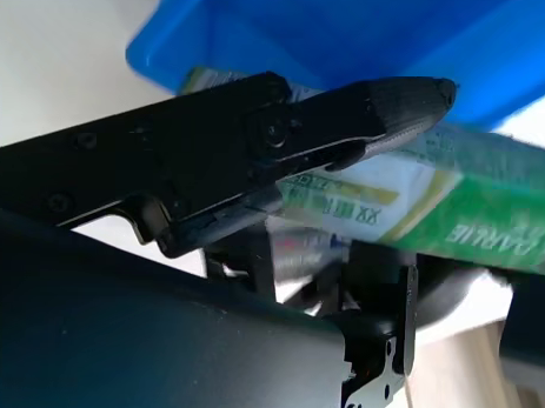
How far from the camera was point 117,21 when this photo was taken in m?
0.252

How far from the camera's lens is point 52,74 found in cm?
27.2

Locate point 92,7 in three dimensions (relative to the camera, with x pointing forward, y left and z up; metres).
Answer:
(0.244, 0.091, 0.100)

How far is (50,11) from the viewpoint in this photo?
0.243 m

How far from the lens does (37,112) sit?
0.292 meters

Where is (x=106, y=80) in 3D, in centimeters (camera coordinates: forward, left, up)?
(28.0, 9.6, 7.2)

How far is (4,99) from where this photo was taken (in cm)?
28.1

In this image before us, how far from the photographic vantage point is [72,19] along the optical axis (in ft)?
0.814

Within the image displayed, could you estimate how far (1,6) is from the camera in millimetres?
238

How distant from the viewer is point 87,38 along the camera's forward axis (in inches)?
10.11

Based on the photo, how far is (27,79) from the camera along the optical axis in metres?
0.272
